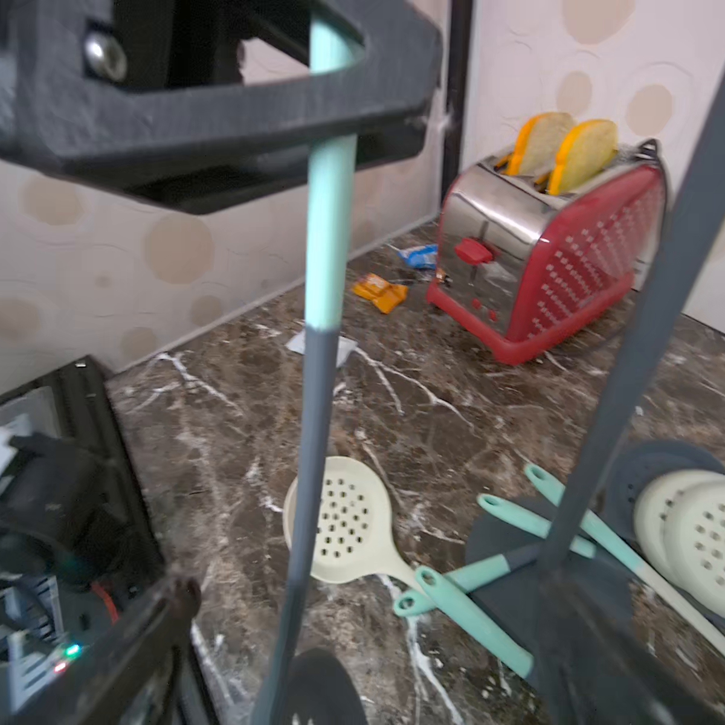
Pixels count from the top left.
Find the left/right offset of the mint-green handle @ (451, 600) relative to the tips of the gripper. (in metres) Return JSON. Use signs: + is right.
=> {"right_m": 0.070}
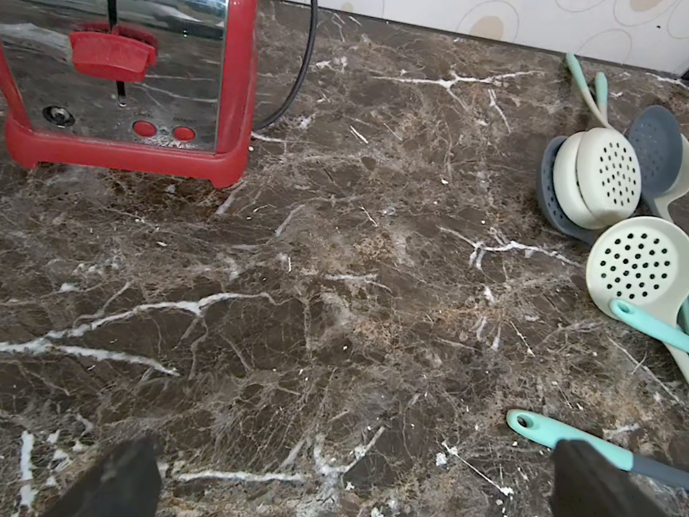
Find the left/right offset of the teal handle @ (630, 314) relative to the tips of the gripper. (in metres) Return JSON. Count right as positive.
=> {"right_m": 0.262}
